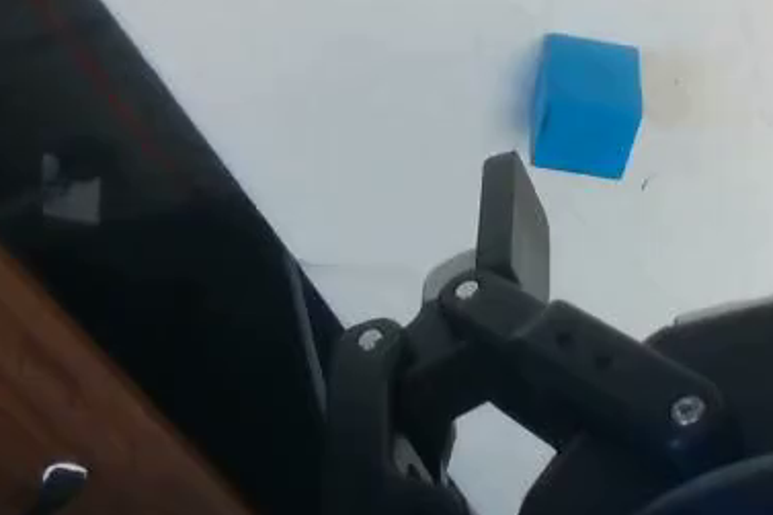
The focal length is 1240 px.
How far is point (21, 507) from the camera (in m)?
1.06
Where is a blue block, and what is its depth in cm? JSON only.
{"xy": [587, 105], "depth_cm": 61.0}
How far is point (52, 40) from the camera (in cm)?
137.7
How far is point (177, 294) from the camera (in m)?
1.72
